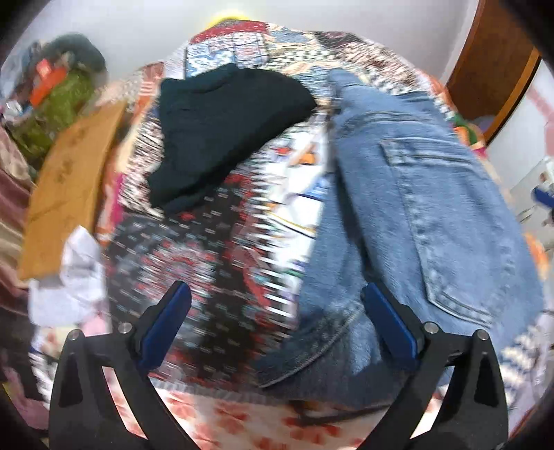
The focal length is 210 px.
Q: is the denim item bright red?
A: no, the denim item is blue.
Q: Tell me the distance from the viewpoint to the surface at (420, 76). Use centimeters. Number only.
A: 37.8
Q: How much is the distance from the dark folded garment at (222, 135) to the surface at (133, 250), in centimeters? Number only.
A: 18.9
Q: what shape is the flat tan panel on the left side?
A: roughly rectangular
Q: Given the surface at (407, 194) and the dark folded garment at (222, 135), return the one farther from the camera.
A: dark folded garment at (222, 135)
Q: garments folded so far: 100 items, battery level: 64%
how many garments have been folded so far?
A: 100 items have been folded so far.
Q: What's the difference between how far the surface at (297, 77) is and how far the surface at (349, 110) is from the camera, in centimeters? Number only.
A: 16.1
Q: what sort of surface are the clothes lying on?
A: a colorful patterned cloth
